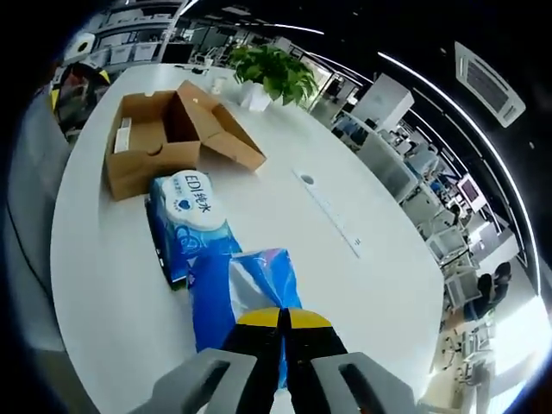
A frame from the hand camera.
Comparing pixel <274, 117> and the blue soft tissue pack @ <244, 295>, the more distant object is pixel <274, 117>.
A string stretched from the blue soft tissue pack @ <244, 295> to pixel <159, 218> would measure 163 mm.
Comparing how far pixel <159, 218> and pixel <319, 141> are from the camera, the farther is pixel <319, 141>.
